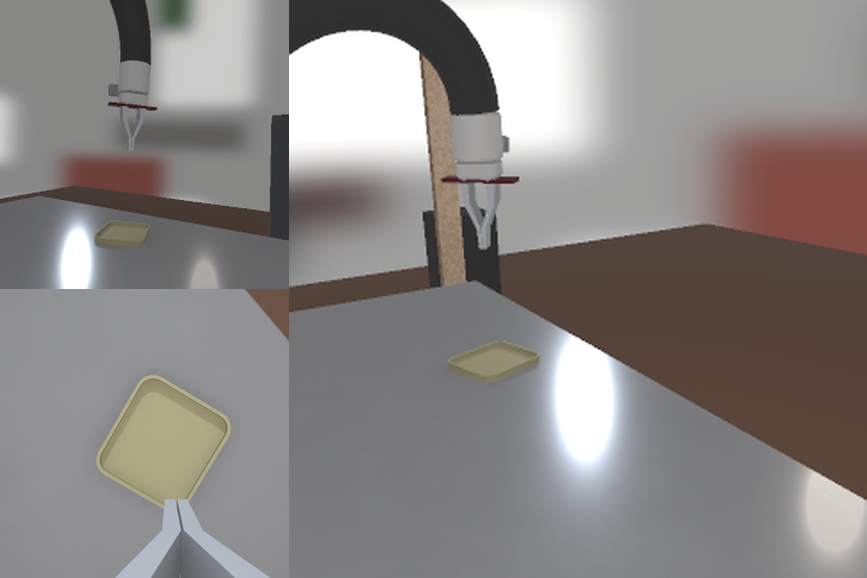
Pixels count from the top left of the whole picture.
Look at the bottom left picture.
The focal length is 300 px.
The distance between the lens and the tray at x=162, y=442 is 12.3 inches.
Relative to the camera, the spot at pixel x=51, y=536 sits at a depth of 12.9 inches.
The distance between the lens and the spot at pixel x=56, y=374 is 12.4 inches.
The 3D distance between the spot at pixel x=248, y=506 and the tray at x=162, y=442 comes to 4.5 inches.
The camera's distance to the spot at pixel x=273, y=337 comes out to 11.8 inches.
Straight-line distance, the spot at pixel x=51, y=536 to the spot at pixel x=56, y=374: 6.7 inches.
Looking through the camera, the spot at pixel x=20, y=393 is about 12.5 inches away.
